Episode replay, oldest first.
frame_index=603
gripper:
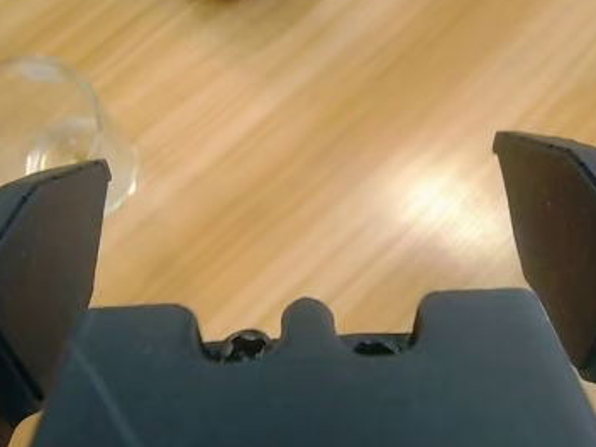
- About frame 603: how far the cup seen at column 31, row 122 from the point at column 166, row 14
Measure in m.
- Roughly 0.112m.
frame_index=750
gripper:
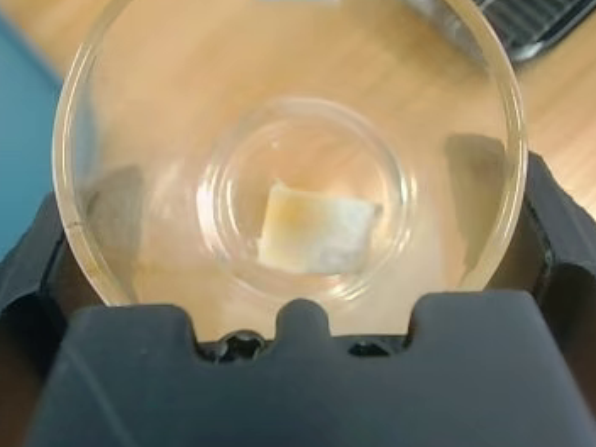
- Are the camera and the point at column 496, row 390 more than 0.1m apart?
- No.
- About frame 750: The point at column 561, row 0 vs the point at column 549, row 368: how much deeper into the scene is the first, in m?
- Roughly 0.138m.
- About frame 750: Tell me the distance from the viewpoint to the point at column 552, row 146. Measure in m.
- Roughly 0.206m.
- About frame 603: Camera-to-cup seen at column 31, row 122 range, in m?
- Roughly 0.317m.
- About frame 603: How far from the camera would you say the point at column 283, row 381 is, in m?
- Roughly 0.052m.
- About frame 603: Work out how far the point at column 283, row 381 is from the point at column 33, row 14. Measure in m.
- Roughly 0.361m.
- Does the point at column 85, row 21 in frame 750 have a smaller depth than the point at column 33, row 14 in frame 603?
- Yes.
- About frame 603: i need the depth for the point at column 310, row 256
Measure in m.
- Roughly 0.315m.
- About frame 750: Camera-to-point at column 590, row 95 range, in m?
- Roughly 0.208m.
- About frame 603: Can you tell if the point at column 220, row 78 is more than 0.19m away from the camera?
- Yes.
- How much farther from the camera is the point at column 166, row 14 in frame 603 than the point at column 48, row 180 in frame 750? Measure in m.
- 0.105m.
